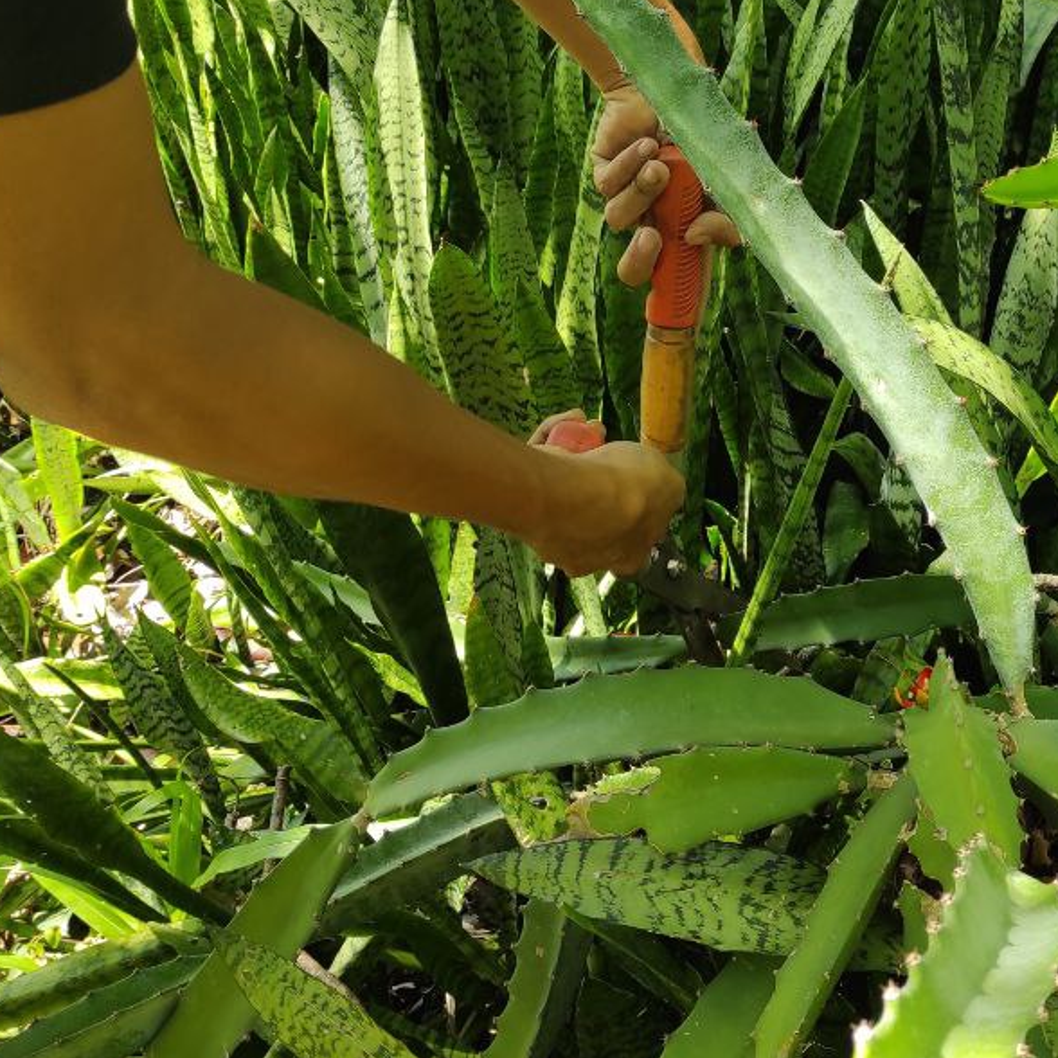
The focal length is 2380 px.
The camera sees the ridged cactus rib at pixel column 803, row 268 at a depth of 1.017 m.
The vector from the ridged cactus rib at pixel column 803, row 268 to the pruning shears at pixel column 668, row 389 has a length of 0.235 m.
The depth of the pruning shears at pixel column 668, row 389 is 1.237 m.
